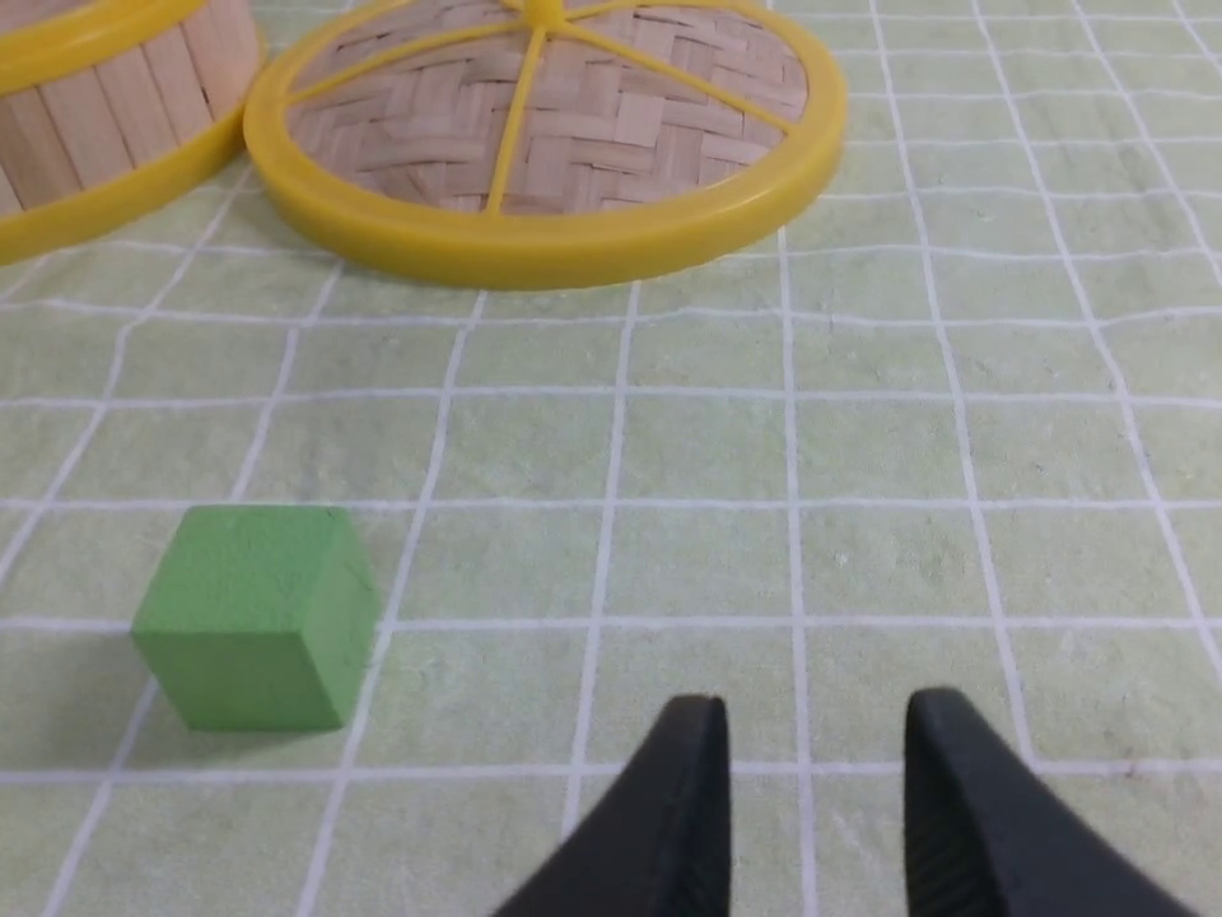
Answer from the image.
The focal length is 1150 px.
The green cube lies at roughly 23 cm from the camera.
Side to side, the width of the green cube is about 5 cm.
